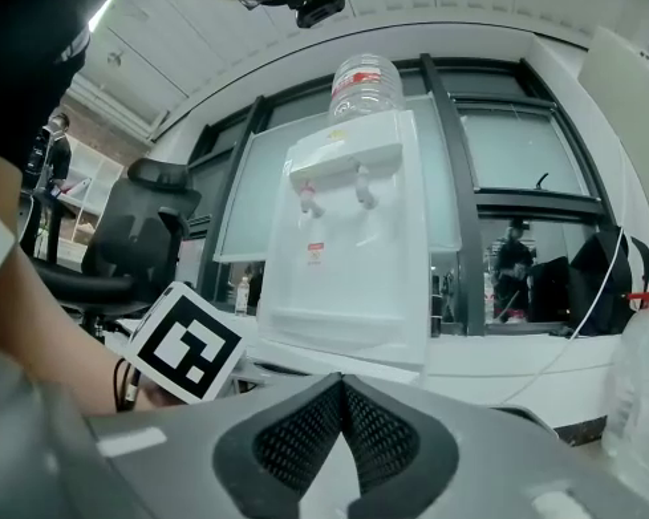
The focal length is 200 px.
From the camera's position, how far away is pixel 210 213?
1648 millimetres

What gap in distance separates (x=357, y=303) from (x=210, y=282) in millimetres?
1424

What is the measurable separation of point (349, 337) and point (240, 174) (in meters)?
1.767

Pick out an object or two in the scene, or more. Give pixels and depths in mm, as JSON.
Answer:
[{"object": "dispenser", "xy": [351, 243], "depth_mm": 339}]

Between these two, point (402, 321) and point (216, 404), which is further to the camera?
point (402, 321)

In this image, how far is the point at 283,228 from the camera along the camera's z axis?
1.328 ft

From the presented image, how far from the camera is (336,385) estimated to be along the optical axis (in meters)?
0.088

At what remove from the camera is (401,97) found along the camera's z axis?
49.3 centimetres

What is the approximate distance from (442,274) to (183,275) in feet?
6.600

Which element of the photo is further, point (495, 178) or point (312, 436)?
point (495, 178)

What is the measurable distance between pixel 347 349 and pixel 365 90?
62.7 cm

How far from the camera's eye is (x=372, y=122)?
348mm

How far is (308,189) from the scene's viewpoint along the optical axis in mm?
362

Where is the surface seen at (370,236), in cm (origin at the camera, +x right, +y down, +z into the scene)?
(7.5, -3.8, 32.3)

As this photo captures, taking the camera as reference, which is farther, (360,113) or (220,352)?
(360,113)

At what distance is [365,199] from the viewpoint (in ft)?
1.020

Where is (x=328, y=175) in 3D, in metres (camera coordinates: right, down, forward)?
(0.007, -0.172, 0.401)

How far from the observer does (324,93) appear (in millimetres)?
1642
